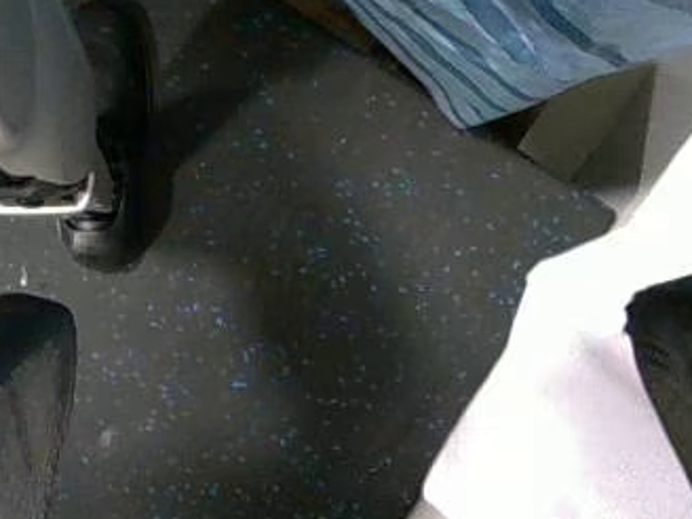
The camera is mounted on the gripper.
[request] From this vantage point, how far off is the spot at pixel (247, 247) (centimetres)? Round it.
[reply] It's roughly 64 centimetres from the lens.
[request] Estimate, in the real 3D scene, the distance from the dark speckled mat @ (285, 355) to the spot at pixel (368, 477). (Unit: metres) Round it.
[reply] 0.12 metres or so.
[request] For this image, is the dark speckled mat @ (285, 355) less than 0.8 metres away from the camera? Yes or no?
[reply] Yes
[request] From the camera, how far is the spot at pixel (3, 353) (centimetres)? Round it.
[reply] That's 7 centimetres.
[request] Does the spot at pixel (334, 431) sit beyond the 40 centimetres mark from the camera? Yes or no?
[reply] Yes
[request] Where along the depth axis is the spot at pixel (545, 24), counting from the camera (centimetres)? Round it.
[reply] I'd estimate 34 centimetres.
